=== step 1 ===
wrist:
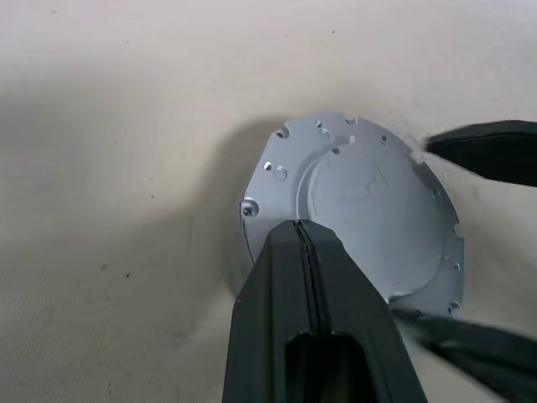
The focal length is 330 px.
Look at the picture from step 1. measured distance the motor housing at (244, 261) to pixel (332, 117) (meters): 0.067
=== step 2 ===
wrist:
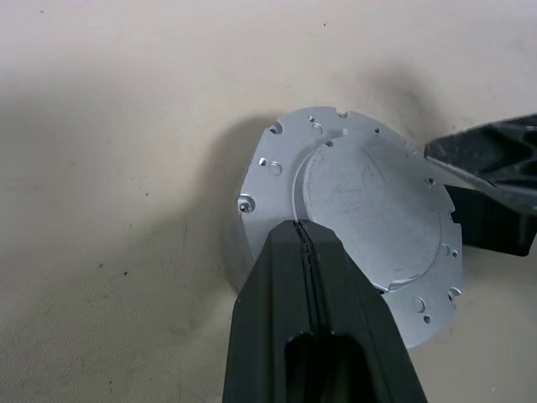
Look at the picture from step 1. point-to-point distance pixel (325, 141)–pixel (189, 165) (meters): 0.053
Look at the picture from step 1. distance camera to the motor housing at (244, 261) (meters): 0.104
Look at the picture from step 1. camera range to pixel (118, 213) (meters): 0.113
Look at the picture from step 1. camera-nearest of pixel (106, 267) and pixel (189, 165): pixel (106, 267)
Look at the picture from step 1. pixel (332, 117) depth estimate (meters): 0.131
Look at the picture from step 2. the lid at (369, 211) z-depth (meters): 0.114
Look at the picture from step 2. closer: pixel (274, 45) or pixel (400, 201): pixel (400, 201)
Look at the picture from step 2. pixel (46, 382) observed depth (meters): 0.092
